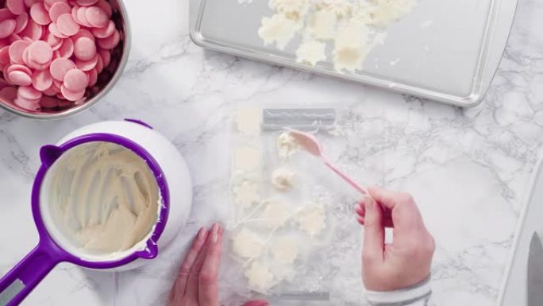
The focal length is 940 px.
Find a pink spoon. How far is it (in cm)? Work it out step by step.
Position in the image: (317, 152)
Opposite edges: (292, 129), (367, 193)
Apparent span = √((367 − 292)² + (193 − 129)²) = 99 px
Physical span ≈ 10.6 cm
Distance = focal length × physical span ÷ apparent span = 940 × 10.6 ÷ 99 = 100.6 cm
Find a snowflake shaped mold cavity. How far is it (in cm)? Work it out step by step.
Position in the image: (247, 244)
Opposite edges: (234, 234), (260, 253)
Apparent span = √((260 − 234)² + (253 − 234)²) = 32 px
Physical span ≈ 3.5 cm
Distance = focal length × physical span ÷ apparent span = 940 × 3.5 ÷ 32 = 102.8 cm
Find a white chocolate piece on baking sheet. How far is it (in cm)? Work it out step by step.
Position in the image: (351, 47)
Opposite edges: (344, 69), (356, 23)
Apparent span = √((356 − 344)² + (69 − 23)²) = 48 px
Physical span ≈ 5.1 cm
Distance = focal length × physical span ÷ apparent span = 940 × 5.1 ÷ 48 = 99.9 cm
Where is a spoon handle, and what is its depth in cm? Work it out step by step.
Position in the image: (346, 178)
Opposite edges: (322, 159), (366, 194)
Apparent span = √((366 − 322)² + (194 − 159)²) = 56 px
Physical span ≈ 6.0 cm
Distance = focal length × physical span ÷ apparent span = 940 × 6.0 ÷ 56 = 100.7 cm
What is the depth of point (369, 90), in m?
1.020
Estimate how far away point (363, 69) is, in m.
1.009
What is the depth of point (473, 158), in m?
1.019
